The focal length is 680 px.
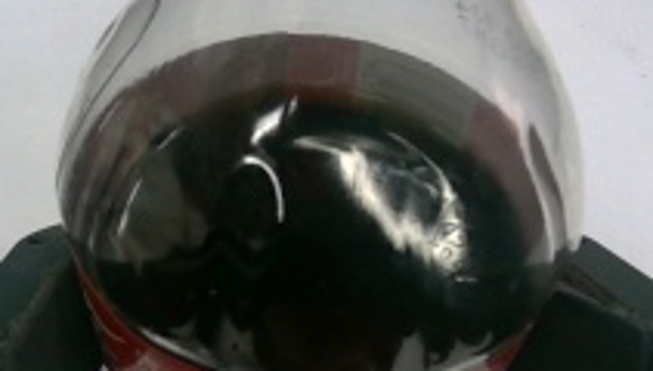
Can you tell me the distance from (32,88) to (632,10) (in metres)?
0.245

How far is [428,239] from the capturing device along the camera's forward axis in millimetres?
66

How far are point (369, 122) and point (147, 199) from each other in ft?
0.075

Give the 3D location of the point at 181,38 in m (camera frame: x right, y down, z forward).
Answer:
(-0.015, -0.015, 0.067)

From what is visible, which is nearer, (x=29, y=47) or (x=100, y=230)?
(x=100, y=230)

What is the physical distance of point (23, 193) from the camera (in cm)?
22.0

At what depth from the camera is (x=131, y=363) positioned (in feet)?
0.232

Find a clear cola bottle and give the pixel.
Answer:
(320, 227)

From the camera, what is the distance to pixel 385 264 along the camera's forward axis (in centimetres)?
6.4

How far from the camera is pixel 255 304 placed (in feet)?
0.206

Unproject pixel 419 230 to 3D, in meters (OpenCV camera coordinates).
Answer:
(0.009, 0.004, 0.065)

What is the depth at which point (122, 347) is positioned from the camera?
7.1 cm

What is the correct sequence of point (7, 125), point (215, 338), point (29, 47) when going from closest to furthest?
1. point (215, 338)
2. point (7, 125)
3. point (29, 47)

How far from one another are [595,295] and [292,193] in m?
0.044

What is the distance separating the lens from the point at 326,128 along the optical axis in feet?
0.210

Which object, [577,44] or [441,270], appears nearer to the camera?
[441,270]

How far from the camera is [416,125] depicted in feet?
0.218
